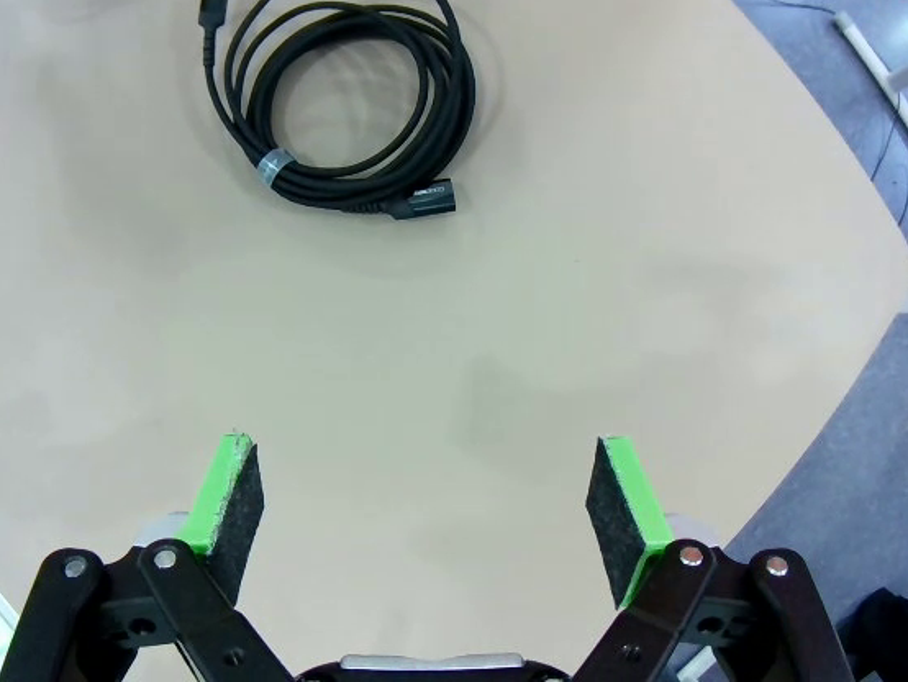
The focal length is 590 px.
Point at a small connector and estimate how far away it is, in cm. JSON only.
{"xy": [433, 199], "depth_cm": 28.1}
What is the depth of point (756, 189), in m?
0.304
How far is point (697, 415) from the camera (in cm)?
29.7
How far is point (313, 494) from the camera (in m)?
0.290
